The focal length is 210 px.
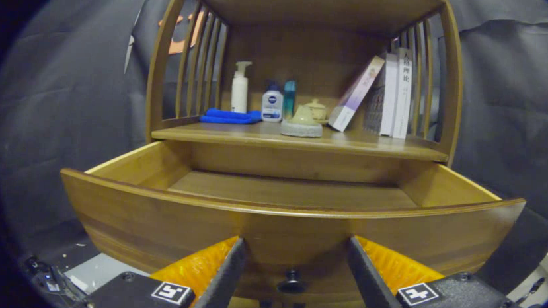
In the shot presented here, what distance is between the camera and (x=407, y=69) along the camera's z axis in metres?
0.407

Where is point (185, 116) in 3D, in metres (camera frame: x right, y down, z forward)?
(-0.214, -0.101, 0.472)

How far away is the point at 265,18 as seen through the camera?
1.688 feet

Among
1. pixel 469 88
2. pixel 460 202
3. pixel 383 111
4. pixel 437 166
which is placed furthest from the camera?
pixel 469 88

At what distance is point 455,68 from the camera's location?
0.231 meters

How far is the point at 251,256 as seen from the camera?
14.1 centimetres

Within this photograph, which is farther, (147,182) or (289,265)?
(147,182)

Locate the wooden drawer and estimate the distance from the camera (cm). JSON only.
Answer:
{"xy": [293, 226], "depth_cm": 13.0}

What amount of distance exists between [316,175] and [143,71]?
1.197 meters

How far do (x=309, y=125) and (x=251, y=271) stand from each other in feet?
0.895

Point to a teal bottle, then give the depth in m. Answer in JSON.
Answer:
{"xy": [289, 98], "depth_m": 0.605}

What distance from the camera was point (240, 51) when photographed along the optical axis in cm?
62.8

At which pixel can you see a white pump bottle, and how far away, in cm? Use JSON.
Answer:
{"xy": [240, 89], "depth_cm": 57.9}

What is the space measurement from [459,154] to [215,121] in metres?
1.099

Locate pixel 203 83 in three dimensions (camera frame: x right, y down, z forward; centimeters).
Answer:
(-21.2, -23.6, 57.5)

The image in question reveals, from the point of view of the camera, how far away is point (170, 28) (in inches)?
12.21

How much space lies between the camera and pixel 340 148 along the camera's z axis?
30.8 centimetres

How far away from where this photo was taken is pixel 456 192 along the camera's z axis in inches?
8.73

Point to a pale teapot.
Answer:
(316, 111)

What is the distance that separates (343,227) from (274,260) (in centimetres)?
5.9

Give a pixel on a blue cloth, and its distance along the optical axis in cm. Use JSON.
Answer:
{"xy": [230, 115], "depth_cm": 52.4}

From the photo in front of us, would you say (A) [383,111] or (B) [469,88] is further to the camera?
(B) [469,88]
